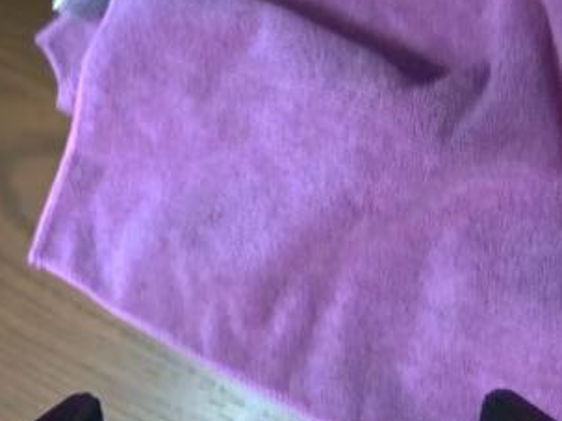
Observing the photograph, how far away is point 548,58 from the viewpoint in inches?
7.68

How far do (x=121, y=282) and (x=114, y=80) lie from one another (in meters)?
0.089

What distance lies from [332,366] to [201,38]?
0.450 feet

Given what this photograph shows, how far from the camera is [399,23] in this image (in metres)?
0.231

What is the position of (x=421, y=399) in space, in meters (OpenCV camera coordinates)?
(0.052, 0.069, 0.219)

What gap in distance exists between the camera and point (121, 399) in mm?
268

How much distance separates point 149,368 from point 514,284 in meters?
0.156

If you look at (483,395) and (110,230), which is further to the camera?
(110,230)

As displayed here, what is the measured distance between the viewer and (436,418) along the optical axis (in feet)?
0.708

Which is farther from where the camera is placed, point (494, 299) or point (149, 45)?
point (149, 45)

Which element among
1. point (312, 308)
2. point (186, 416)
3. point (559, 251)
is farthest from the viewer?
point (186, 416)

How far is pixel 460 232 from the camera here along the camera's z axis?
0.218 meters

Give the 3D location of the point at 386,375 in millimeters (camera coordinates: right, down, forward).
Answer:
(40, 62, 224)

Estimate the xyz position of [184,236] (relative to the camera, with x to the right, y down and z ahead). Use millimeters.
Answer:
(-40, 11, 252)

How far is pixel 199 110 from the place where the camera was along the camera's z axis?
0.246 metres

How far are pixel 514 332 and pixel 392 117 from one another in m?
0.085

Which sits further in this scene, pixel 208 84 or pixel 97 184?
pixel 97 184

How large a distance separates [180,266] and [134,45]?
9.2 cm

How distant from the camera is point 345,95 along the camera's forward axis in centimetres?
20.7

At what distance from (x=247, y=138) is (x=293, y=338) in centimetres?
8.1

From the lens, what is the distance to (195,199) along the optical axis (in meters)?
0.253

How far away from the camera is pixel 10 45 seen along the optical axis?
0.311 meters

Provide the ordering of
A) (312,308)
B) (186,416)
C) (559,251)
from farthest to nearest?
(186,416) → (312,308) → (559,251)
